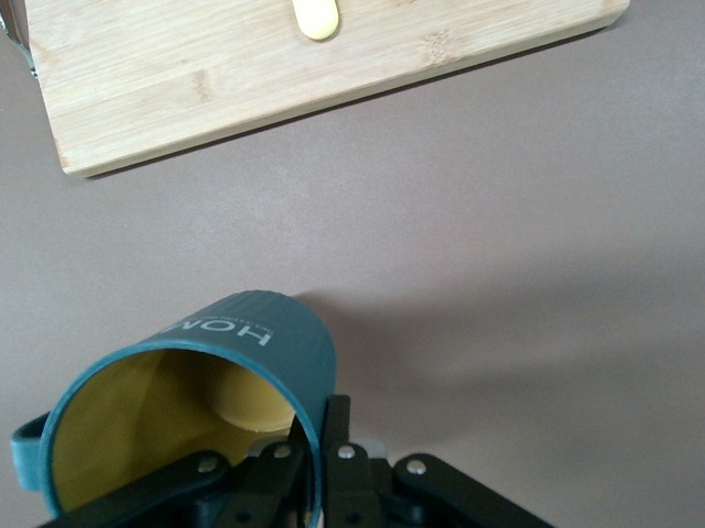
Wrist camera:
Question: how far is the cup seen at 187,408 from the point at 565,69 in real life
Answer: 10.5 inches

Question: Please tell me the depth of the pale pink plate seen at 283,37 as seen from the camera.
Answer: not in the image

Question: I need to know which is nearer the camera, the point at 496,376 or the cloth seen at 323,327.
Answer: no cloth in this image

